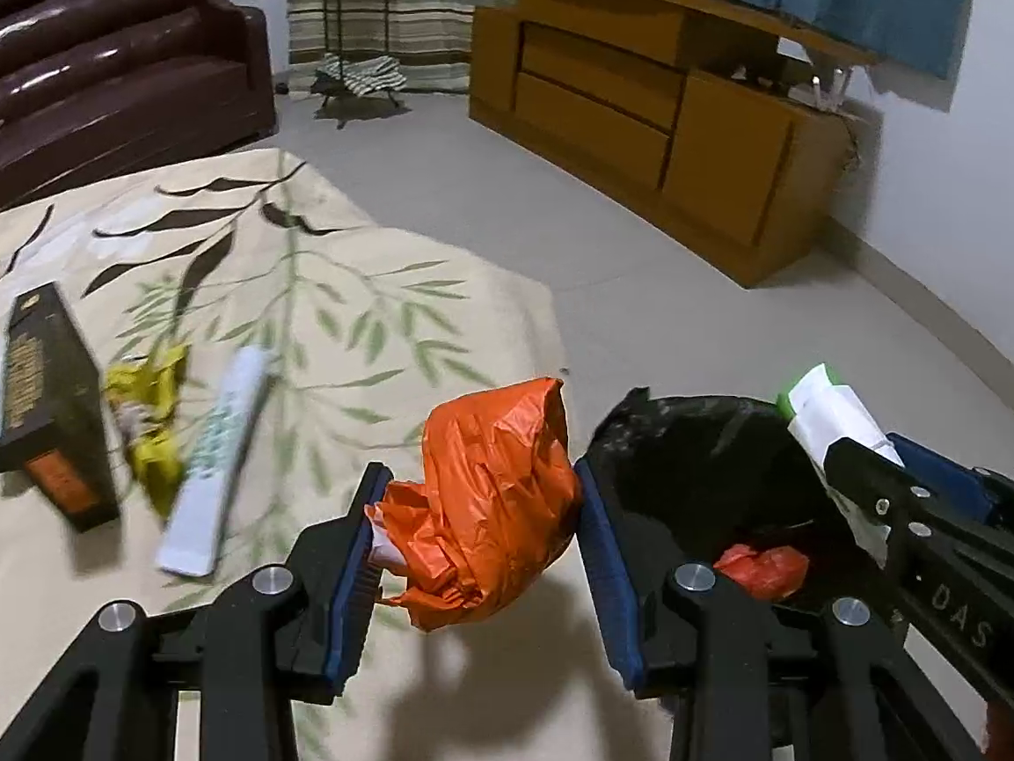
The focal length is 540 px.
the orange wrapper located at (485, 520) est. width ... 3.9 cm
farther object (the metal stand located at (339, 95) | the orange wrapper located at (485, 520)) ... the metal stand
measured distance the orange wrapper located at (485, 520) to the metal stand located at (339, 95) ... 225.8 cm
